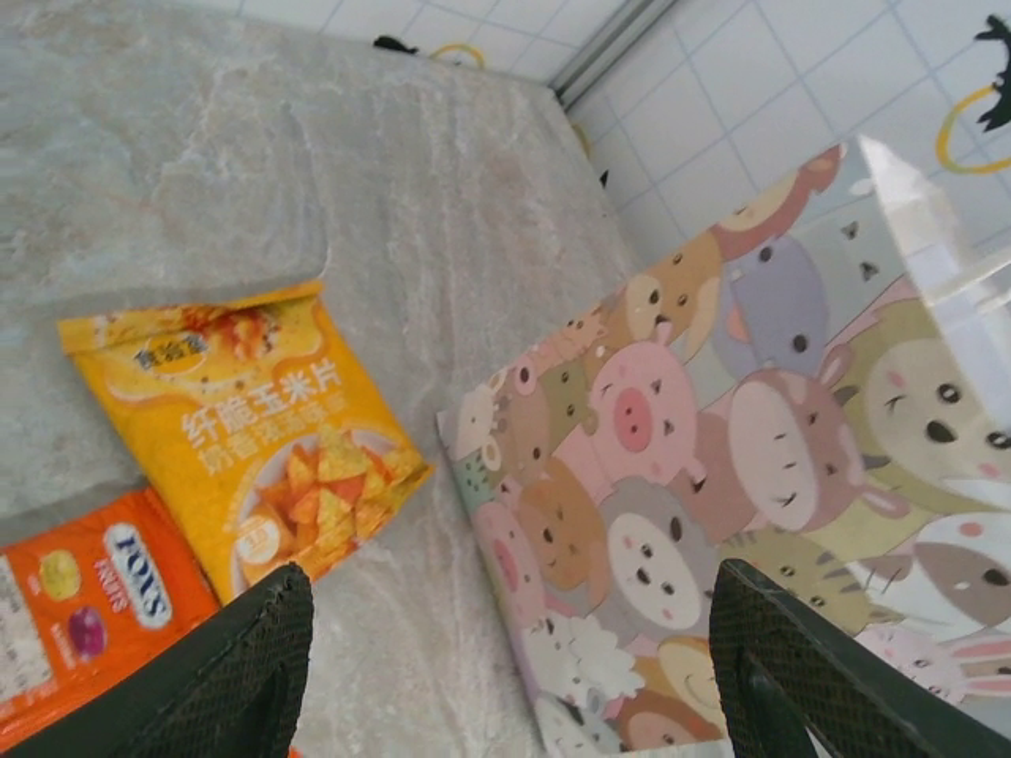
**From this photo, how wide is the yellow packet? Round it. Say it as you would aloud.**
five inches

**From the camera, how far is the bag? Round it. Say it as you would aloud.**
eight inches

